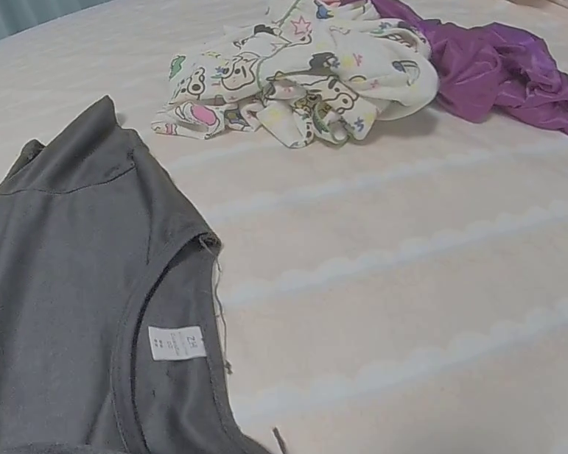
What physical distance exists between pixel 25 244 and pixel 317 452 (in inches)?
10.65

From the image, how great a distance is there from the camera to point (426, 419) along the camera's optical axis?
0.616 ft

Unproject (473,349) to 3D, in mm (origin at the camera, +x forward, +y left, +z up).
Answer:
(217, -113, -66)

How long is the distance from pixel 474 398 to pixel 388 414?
0.05m

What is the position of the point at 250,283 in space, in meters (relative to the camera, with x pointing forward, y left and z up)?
(0.252, 0.021, -0.037)

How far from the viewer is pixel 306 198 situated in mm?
310

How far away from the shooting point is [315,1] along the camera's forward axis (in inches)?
17.20

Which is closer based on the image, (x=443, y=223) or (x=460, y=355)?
(x=460, y=355)

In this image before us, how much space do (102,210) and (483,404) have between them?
11.98 inches

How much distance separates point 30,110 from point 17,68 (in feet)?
1.06

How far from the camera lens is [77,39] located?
0.75 m

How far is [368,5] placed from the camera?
382mm

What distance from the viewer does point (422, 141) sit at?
361 mm

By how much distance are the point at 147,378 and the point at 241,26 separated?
24.38 inches

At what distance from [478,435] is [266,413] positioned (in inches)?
4.42

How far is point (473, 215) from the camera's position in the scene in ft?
0.96

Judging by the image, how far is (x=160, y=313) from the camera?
22.8 cm

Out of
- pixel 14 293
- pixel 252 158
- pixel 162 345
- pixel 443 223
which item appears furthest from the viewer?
pixel 252 158

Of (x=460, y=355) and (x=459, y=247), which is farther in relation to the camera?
(x=459, y=247)

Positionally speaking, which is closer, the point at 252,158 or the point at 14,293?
the point at 14,293

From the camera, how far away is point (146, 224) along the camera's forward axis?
28.2 centimetres

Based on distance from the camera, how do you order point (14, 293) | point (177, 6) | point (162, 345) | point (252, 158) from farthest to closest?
1. point (177, 6)
2. point (252, 158)
3. point (14, 293)
4. point (162, 345)

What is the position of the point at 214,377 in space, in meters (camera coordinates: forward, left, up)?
(0.197, 0.035, -0.082)
